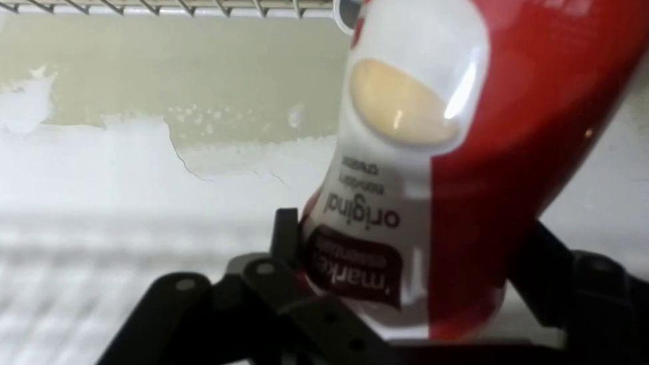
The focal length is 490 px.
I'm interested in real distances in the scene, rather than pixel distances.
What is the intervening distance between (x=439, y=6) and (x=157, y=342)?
0.090 m

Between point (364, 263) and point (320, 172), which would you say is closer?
point (364, 263)

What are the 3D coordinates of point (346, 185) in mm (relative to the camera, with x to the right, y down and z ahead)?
(6, 1, 131)

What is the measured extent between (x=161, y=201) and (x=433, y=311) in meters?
0.274

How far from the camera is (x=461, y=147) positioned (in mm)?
118

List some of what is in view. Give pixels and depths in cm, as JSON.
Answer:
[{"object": "label", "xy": [396, 193], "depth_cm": 12.6}]

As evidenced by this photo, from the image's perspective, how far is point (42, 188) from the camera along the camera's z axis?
37.2 centimetres

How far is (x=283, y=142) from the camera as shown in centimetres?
36.4

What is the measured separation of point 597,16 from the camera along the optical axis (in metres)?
0.097

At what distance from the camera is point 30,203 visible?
37.2cm

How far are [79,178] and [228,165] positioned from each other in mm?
116

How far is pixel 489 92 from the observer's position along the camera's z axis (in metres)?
0.110

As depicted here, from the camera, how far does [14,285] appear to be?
1.217 ft

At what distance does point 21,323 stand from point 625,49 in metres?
0.419

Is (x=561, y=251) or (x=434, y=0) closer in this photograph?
(x=434, y=0)

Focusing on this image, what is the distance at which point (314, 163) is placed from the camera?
0.363 metres

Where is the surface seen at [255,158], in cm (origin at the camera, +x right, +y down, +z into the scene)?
(-5.2, -1.8, 36.5)

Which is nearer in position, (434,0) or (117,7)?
(434,0)
